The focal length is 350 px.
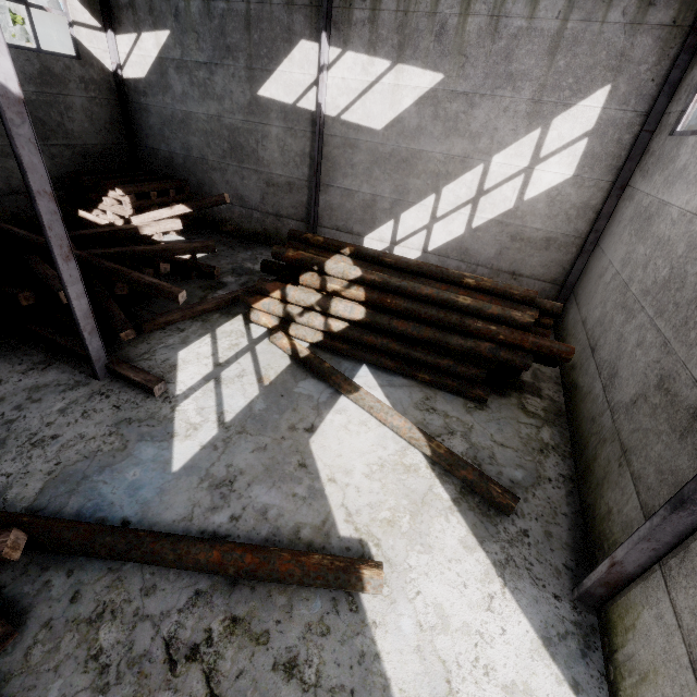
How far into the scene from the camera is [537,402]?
7168 mm

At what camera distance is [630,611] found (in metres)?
3.54

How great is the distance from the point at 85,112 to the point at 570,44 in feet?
46.4

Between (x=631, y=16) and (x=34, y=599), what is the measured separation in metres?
13.2

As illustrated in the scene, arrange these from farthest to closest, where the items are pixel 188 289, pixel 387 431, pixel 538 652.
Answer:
1. pixel 188 289
2. pixel 387 431
3. pixel 538 652

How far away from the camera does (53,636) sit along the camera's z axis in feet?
10.8

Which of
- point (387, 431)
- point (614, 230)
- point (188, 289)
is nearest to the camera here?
point (387, 431)

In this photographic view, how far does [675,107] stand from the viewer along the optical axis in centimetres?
679

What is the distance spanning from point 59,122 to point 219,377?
11086 mm

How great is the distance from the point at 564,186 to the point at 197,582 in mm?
10759

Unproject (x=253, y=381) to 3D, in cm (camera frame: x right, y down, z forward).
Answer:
(-181, 63, 664)

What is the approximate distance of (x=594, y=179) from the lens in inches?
329

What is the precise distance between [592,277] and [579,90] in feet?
13.5

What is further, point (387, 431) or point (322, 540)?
point (387, 431)

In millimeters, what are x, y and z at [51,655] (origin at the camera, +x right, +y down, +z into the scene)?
(-2723, 2813, 3197)

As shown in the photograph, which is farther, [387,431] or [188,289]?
[188,289]

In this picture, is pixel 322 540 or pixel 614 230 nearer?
pixel 322 540

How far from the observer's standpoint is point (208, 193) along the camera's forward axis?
12.9 metres

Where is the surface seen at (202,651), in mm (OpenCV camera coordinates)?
(-1405, 2908, 3342)

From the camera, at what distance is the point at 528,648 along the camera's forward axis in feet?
12.1

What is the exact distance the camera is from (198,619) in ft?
11.6

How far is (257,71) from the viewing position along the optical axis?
1023cm

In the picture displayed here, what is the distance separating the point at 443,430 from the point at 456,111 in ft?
26.1
